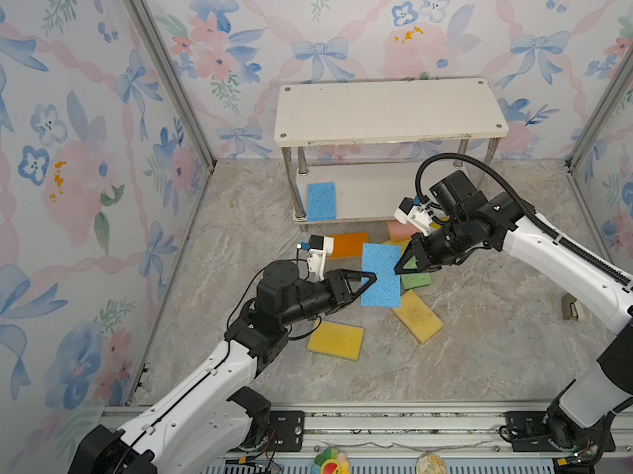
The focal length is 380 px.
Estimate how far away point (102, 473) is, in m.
0.450
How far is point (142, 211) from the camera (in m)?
0.908
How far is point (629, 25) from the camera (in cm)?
92.5
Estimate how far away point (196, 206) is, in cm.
118.0
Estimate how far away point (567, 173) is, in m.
1.234
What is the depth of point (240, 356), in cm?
55.8
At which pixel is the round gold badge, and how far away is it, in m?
(431, 469), 0.712 m
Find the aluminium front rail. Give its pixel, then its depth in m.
(383, 441), 0.748 m
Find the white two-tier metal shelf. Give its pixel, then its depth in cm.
(422, 108), 85.6 cm
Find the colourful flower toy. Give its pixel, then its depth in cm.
(331, 467), 70.3 cm
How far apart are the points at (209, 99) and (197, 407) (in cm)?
84.8
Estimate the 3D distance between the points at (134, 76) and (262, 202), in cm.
44.7
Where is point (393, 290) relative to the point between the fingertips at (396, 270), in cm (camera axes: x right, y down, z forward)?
-0.7, 3.5, -1.8
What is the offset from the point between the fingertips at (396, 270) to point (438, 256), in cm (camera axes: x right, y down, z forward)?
6.9, -3.8, -7.3
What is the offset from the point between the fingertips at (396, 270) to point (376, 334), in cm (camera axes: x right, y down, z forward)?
-3.8, 17.3, 13.3
